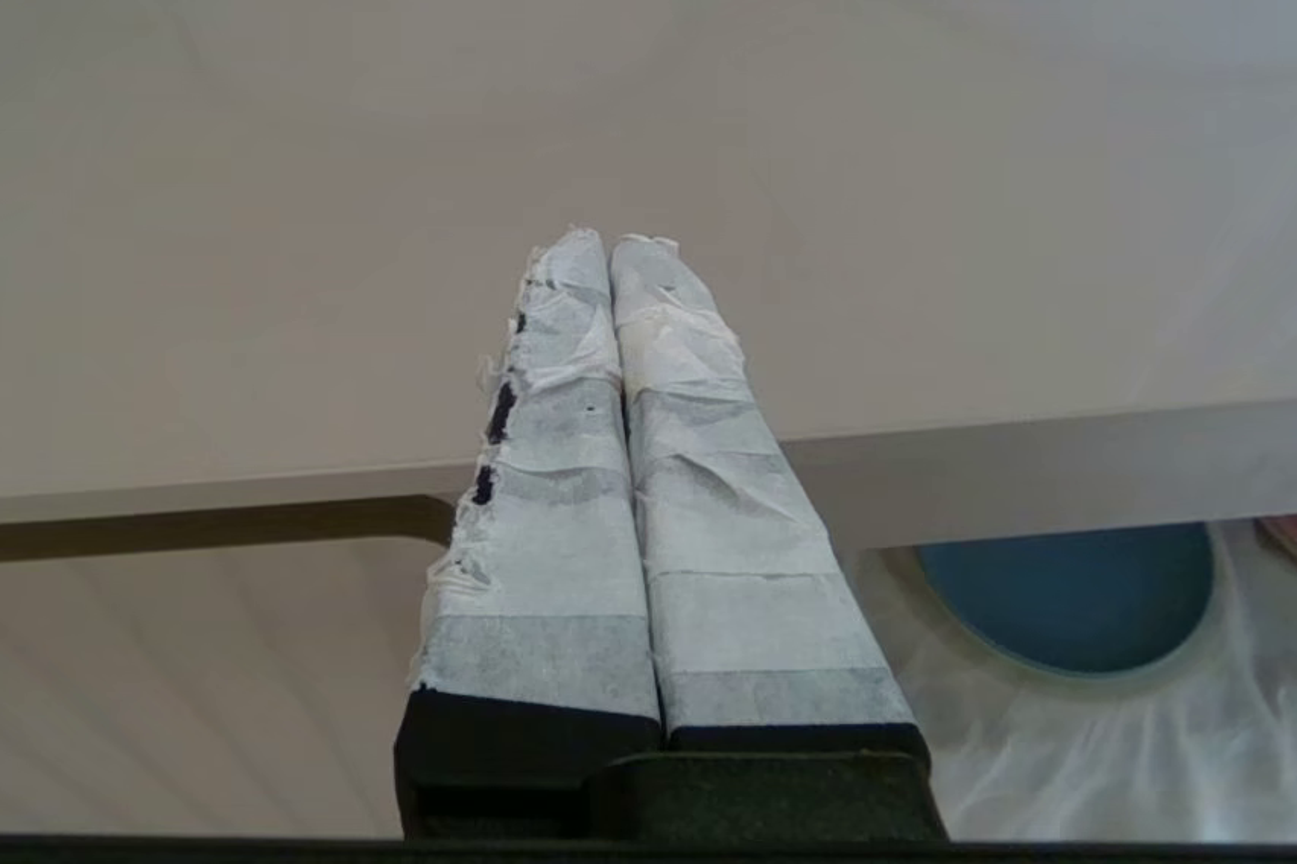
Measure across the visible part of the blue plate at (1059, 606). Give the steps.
Physical size ≈ 16.5 cm
Edges: (954, 615), (1210, 594)
Apparent size = sqrt((1210 - 954)^2 + (615 - 594)^2) = 257 px
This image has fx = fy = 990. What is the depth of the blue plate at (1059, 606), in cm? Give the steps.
Distance from the camera = focal length * physical size / apparent size = 990 * 16.5 / 257 = 63.6 cm
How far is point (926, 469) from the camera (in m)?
0.293
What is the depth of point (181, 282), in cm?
31.6
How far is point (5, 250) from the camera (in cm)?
32.7
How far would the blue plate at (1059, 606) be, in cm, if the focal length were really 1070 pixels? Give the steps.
Distance from the camera = focal length * physical size / apparent size = 1070 * 16.5 / 257 = 68.7 cm
